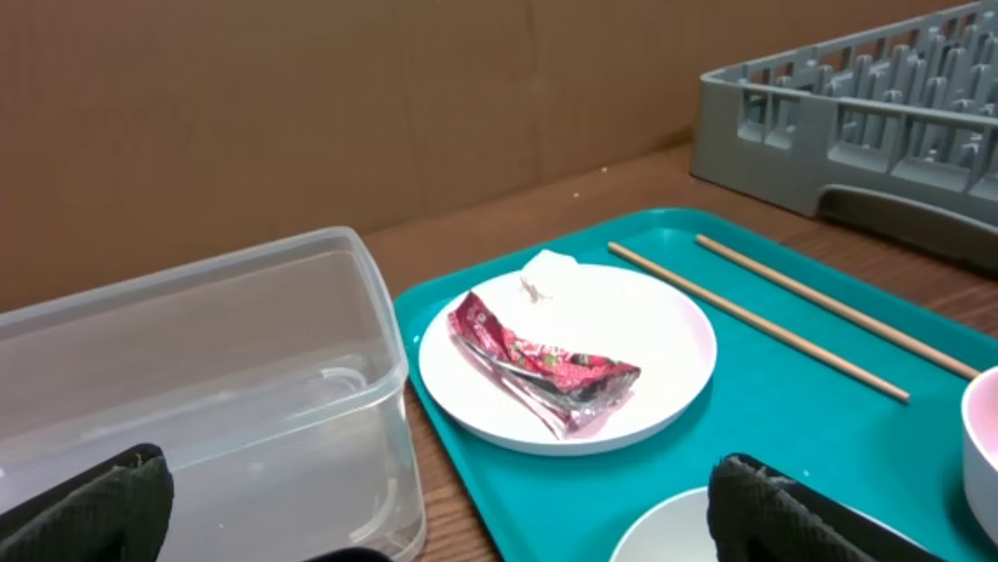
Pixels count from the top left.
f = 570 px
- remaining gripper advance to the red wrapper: 19.3 centimeters
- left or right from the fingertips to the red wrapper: Right
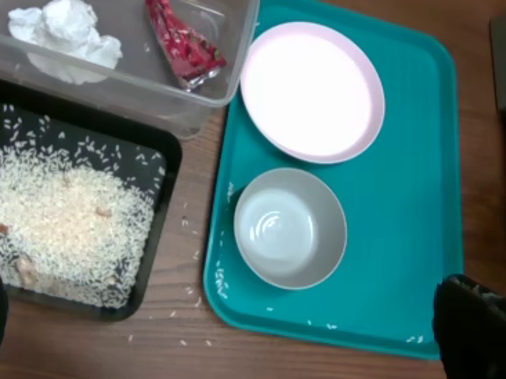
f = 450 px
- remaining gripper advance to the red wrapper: 41.9 centimeters
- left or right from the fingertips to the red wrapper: Left
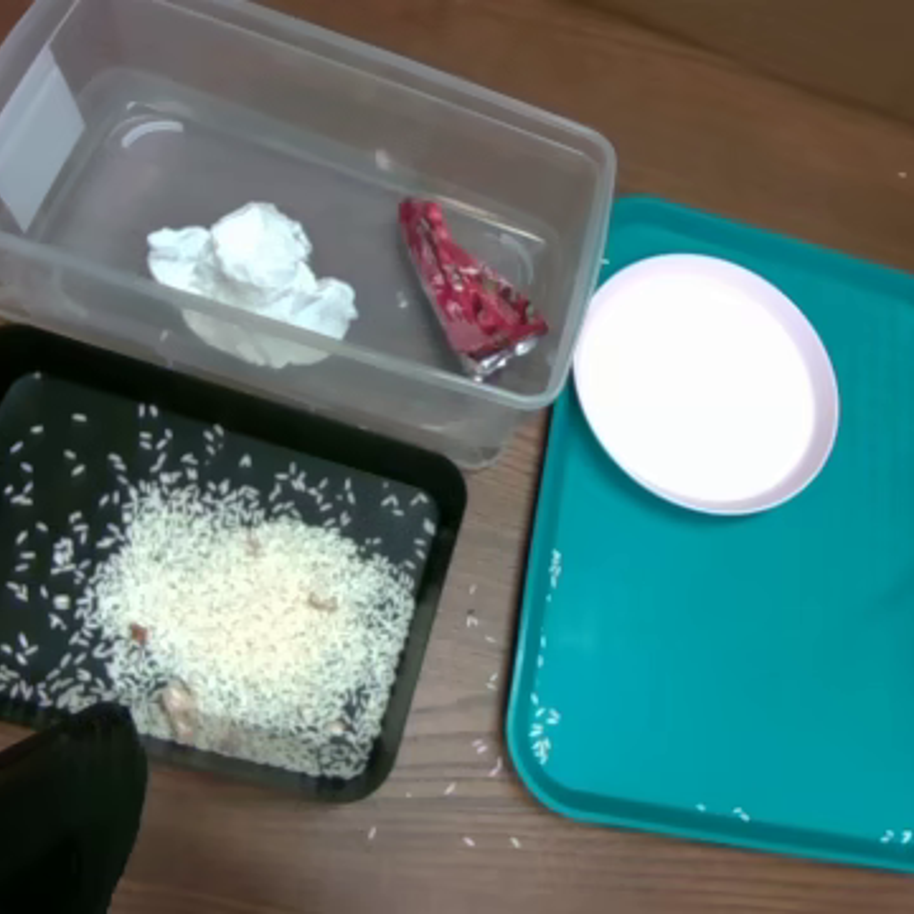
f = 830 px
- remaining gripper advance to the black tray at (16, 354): 34.5 centimeters
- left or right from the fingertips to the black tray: Left
